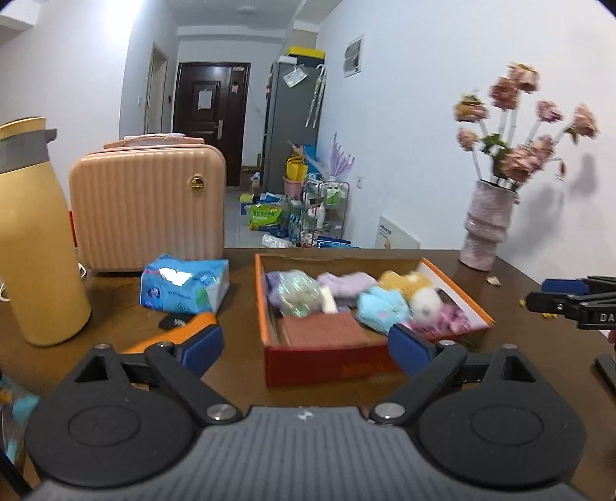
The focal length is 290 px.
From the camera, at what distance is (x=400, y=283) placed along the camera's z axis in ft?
1.562

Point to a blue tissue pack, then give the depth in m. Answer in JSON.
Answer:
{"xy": [185, 283], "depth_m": 0.398}

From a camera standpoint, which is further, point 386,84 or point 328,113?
point 328,113

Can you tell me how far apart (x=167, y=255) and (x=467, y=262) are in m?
0.732

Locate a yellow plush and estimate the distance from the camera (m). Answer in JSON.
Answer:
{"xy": [404, 279], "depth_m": 0.480}

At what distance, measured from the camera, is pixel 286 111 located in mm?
2709

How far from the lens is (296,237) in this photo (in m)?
2.573

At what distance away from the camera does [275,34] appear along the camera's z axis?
3364 millimetres

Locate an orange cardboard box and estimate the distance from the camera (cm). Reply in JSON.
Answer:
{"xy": [331, 366], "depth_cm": 30.4}

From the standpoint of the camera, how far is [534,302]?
188 mm

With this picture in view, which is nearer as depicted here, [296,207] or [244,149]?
[296,207]

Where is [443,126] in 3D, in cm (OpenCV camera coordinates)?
(61.1, -58.6, 108.8)

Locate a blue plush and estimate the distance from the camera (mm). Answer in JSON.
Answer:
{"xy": [383, 308], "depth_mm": 418}

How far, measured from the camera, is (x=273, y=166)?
116.24 inches

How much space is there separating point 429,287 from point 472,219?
13.85 inches

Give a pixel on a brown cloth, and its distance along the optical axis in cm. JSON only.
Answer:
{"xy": [322, 328], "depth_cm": 37.2}

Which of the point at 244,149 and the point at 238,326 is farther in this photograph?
the point at 244,149

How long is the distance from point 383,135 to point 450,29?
0.813m

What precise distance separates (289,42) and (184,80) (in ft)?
5.855

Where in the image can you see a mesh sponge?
[298,293]

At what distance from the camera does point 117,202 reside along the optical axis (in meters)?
0.410

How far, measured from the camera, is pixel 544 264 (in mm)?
649

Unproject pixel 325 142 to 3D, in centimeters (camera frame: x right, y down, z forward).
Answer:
(18.0, -112.9, 267.3)
